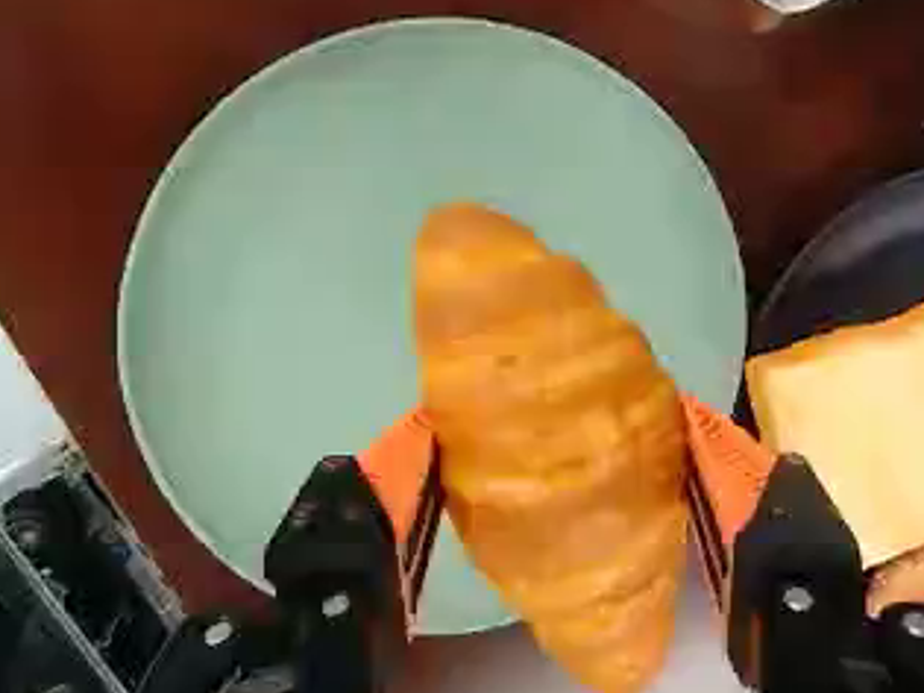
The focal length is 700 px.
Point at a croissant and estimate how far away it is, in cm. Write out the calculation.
Position in the image: (552, 441)
Edges: (442, 472), (682, 417)
Apparent span = √((682 - 442)² + (472 - 417)²) = 246 px
Physical span ≈ 5.9 cm
Distance from the camera = focal length × physical span / apparent span = 700 × 5.9 / 246 = 16.8 cm
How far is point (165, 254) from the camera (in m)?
0.265
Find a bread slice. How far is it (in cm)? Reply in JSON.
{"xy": [881, 436], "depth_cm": 32.5}
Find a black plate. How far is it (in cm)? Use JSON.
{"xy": [887, 248], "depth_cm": 35.5}
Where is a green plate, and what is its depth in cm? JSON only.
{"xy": [286, 218], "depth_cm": 28.2}
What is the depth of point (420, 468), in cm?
16.1
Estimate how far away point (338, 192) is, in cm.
28.6
